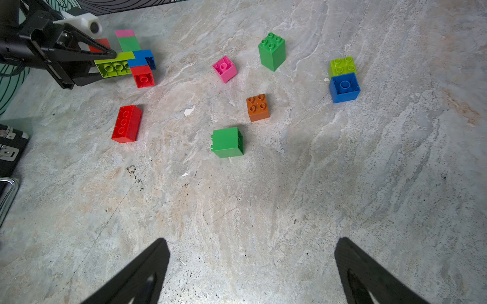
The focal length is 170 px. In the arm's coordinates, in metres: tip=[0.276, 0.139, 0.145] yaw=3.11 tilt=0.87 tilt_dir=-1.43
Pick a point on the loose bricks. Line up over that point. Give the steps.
Loose bricks: at (227, 142)
Going straight down, the gripper lands at: (270, 234)
Error right in the picture ≈ -0.054 m
Error up in the picture ≈ 0.115 m
Picture right, in the arm's axes = (cos(yaw), sin(yaw)) = (cos(3.11), sin(3.11)) = (-1.000, 0.032)
Picture up, in the arm's axes = (-sin(yaw), cos(yaw)) = (-0.032, -1.000)
Move = error right · picture right + error up · picture up = -0.054 · (-1.000, 0.032) + 0.115 · (-0.032, -1.000) = (0.050, -0.117) m
Target = tip + move = (0.276, 0.139) + (0.050, -0.117) = (0.326, 0.022) m
Distance to move = √(0.050² + (-0.117)²) = 0.127 m
Lined up before moving (within 0.02 m)? 0.127 ≥ 0.02, so no
